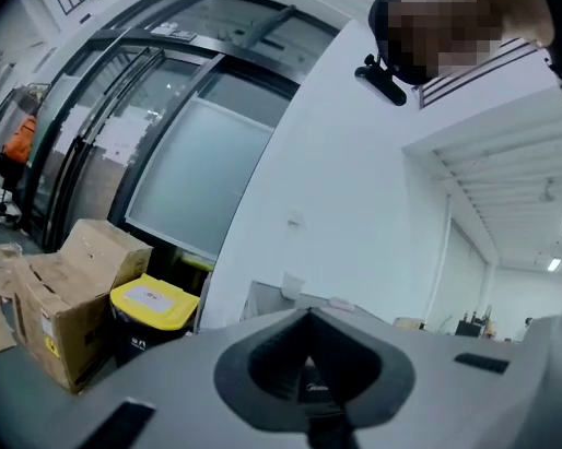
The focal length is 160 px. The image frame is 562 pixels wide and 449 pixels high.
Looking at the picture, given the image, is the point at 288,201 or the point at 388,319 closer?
the point at 288,201

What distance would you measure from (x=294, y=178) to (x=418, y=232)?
1.369 metres

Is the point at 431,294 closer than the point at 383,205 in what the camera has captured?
No

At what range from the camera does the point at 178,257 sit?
1435 mm

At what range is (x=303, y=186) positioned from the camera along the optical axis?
1071 millimetres

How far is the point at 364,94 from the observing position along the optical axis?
1.234m

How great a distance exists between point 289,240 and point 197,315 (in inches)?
27.21

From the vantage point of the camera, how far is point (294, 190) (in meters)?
1.057

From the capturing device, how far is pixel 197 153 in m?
1.226

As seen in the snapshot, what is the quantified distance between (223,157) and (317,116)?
0.798 metres

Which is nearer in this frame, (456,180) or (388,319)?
(388,319)

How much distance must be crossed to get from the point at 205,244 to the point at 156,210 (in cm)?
46.2

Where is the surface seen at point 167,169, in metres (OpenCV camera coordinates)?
(-0.894, -0.423, 1.173)

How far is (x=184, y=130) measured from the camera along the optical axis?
3.941 feet

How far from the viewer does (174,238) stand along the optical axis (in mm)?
1179

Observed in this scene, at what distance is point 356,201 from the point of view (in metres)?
1.155

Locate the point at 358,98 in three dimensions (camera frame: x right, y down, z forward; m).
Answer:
(0.668, -1.179, 1.209)
